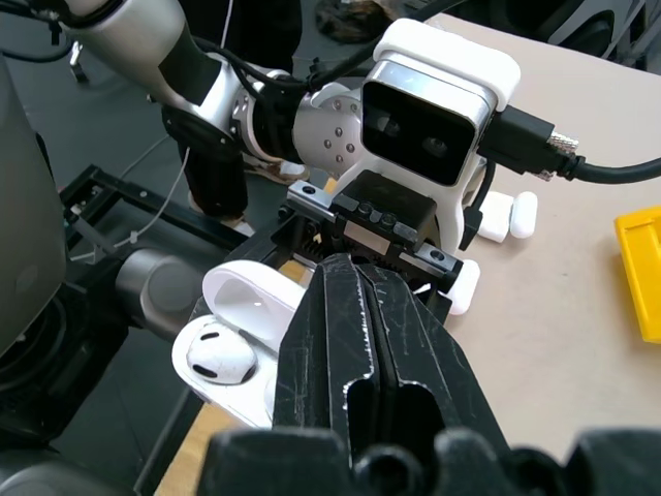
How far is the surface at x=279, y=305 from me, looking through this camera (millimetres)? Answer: 112 millimetres
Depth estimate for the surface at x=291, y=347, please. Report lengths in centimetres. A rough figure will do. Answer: 7 centimetres
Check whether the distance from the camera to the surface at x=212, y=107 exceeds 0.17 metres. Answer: yes
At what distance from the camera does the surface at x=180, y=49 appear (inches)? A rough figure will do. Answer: 11 inches
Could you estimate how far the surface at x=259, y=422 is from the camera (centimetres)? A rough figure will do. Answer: 10 centimetres
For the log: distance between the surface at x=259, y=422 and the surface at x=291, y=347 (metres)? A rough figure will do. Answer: 0.05 metres
